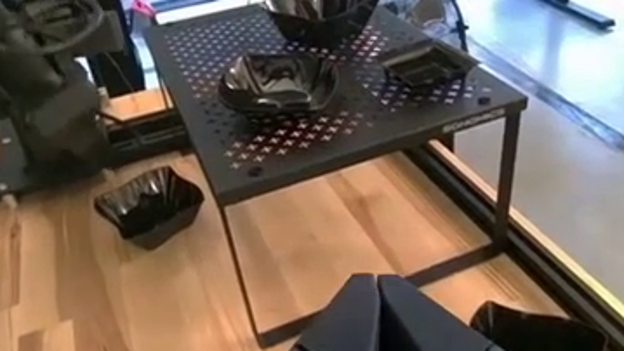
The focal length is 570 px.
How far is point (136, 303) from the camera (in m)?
0.48
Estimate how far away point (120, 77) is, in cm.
101.7
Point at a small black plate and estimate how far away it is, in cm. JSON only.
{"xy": [273, 84], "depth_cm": 39.3}
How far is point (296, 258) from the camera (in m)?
0.51
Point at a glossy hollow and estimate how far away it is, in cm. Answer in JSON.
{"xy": [320, 14], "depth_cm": 51.8}
